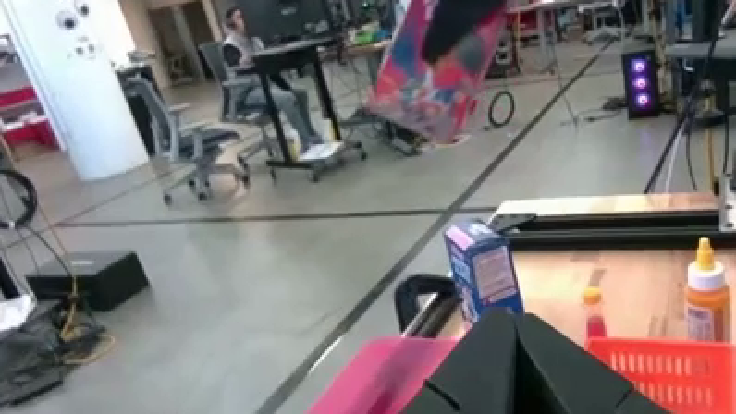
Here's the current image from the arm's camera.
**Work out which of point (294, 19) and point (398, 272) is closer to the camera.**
Point (398, 272).

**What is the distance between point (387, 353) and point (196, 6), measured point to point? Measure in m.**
6.16 metres.

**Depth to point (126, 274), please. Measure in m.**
3.37 metres.

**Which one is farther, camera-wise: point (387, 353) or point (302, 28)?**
Point (302, 28).

